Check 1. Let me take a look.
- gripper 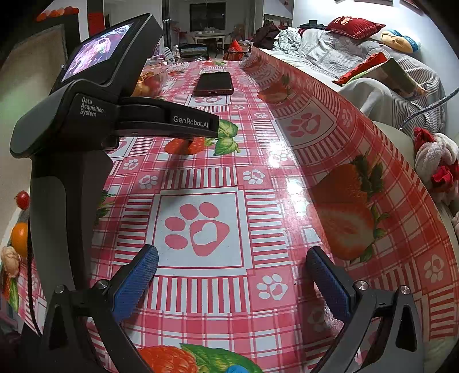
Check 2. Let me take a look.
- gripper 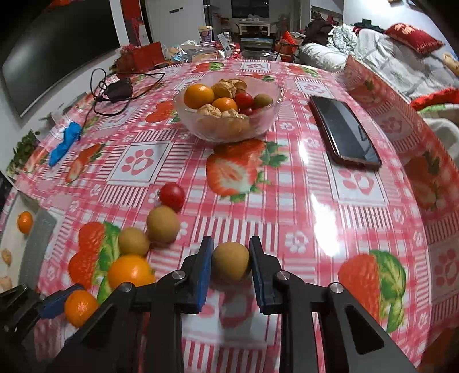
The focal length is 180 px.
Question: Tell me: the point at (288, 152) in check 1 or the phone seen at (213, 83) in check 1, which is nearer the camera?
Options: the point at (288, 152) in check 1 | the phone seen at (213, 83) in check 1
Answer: the point at (288, 152) in check 1

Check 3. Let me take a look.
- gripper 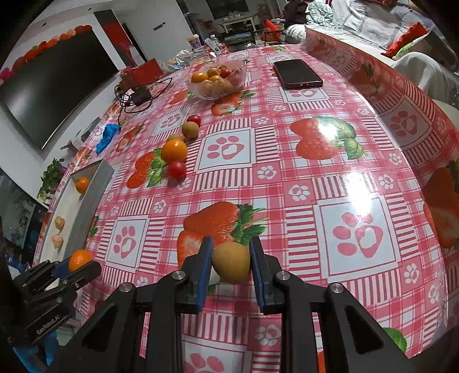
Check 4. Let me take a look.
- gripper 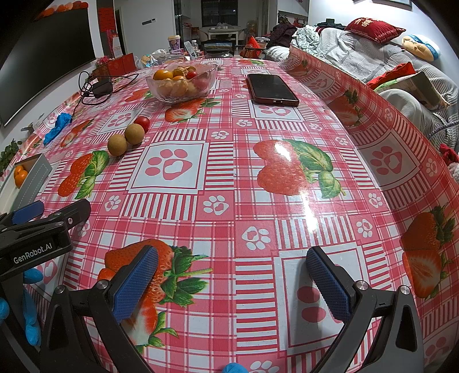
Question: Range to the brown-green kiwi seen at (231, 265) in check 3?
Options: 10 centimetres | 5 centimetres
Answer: 10 centimetres

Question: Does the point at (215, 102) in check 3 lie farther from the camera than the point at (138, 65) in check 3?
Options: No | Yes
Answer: No

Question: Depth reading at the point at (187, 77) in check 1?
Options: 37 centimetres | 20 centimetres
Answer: 37 centimetres

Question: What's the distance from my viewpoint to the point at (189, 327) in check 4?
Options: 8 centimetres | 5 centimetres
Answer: 8 centimetres

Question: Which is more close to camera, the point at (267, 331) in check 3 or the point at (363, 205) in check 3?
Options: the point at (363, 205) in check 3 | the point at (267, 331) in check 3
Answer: the point at (267, 331) in check 3

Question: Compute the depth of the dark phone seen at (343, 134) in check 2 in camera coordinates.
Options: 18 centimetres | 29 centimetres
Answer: 18 centimetres

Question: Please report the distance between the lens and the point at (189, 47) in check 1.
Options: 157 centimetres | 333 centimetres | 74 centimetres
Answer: 74 centimetres

